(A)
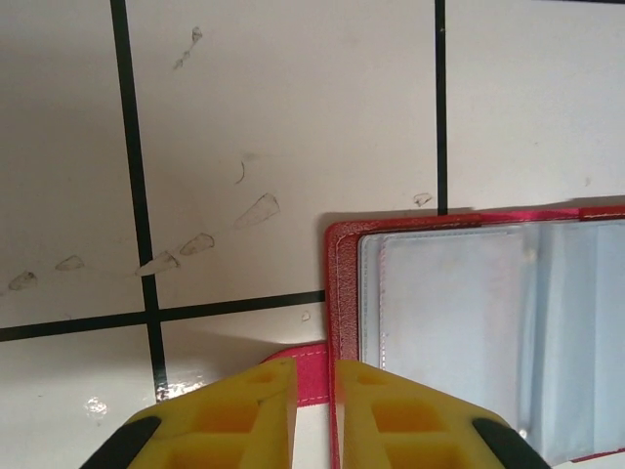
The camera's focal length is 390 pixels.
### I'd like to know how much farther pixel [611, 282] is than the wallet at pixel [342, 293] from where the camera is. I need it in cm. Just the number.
2.2

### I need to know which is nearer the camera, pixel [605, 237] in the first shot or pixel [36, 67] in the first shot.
pixel [36, 67] in the first shot

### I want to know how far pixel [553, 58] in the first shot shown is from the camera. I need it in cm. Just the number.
14.0

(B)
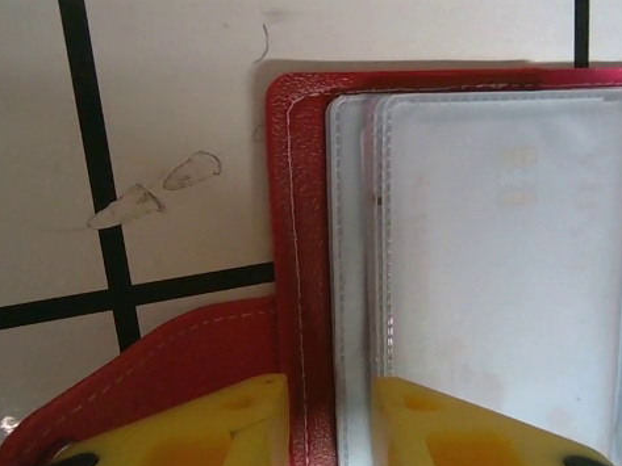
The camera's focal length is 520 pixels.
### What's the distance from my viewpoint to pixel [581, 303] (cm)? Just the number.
11.7

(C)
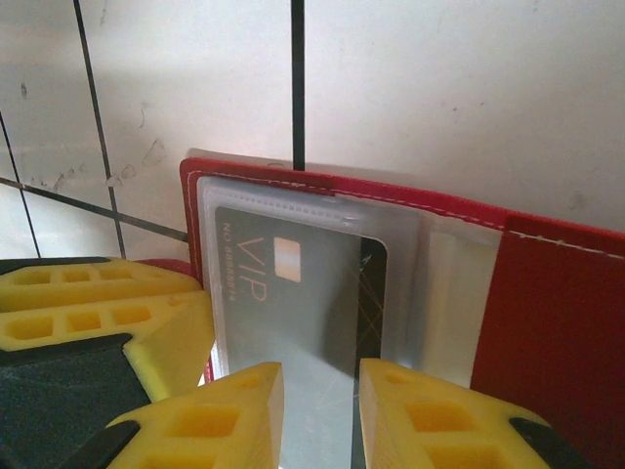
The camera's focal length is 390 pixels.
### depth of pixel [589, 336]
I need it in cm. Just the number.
7.0

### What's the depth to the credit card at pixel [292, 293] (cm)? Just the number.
10.1

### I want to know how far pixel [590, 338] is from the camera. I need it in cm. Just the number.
7.0

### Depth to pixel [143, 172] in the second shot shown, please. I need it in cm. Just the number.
9.0

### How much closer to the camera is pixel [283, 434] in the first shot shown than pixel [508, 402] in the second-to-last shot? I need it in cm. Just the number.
5.3

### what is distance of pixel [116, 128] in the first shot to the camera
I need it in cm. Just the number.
11.0

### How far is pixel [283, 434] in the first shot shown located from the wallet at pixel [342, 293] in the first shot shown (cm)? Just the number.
6.6

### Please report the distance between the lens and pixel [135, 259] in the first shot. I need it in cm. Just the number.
11.5

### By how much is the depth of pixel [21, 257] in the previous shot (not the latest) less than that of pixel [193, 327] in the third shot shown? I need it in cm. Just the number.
3.1

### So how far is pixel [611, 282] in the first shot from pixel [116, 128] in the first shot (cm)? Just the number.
18.3

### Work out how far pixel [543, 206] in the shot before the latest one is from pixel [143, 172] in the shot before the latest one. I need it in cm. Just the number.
8.0

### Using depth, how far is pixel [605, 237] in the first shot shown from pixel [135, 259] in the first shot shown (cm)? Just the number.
16.7

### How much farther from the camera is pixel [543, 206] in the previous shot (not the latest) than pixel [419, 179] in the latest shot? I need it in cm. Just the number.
2.1

